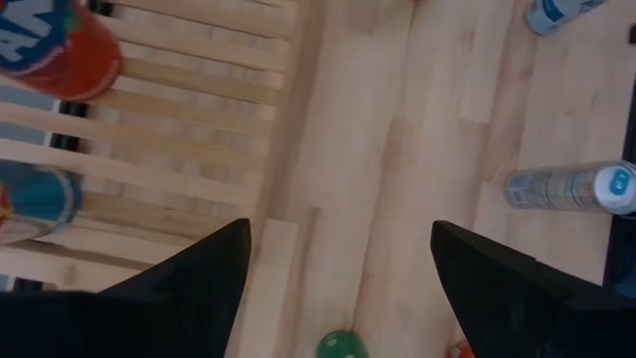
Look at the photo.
In standard image coordinates, where y grows downward, which of the blue can at column 41, row 190 or the red can at column 61, row 53 has the larger y value?
The blue can
To get the red can at column 61, row 53 out of the picture by the longest sideways route, do I slide it right or left?
Right
